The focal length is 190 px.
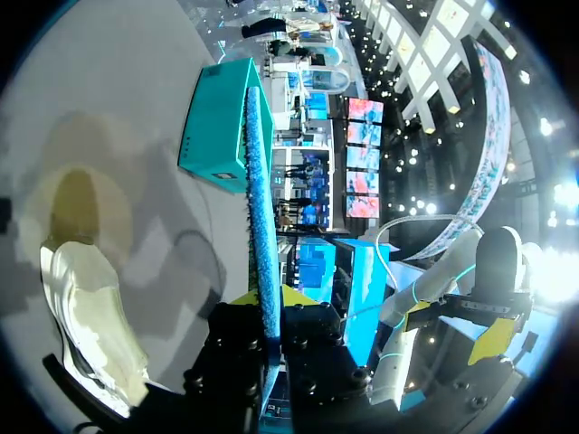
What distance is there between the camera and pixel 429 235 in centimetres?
409.6

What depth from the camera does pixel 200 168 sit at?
38.8 cm

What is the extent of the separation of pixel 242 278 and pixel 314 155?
6.073m

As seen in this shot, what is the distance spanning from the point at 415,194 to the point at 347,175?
246.7cm

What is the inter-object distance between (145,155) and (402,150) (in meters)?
7.329

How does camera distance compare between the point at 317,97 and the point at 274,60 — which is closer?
the point at 274,60

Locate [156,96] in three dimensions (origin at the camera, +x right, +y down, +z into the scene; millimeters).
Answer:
(-238, -226, 247)

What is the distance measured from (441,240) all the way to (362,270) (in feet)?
10.391

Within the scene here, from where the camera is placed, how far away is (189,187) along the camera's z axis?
419 millimetres

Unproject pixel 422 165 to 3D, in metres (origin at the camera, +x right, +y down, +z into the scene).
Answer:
(4.146, -1.518, 4.495)

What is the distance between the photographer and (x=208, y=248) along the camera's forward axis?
20.68 inches

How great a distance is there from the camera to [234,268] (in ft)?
2.481

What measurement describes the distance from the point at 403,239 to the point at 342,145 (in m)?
3.858

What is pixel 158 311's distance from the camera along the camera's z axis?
0.939 ft

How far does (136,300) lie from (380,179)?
7.112 m

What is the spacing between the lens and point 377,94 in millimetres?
5783

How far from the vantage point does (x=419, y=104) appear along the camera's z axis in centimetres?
381.9

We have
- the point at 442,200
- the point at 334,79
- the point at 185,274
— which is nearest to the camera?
the point at 185,274

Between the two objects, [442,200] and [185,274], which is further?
[442,200]

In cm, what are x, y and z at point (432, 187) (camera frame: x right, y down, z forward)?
(410.1, -79.6, 404.4)

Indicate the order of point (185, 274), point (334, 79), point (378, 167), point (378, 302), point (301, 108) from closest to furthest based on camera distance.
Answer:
point (185, 274)
point (378, 302)
point (334, 79)
point (301, 108)
point (378, 167)

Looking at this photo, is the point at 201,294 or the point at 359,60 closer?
the point at 201,294

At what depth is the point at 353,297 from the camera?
216.3 centimetres
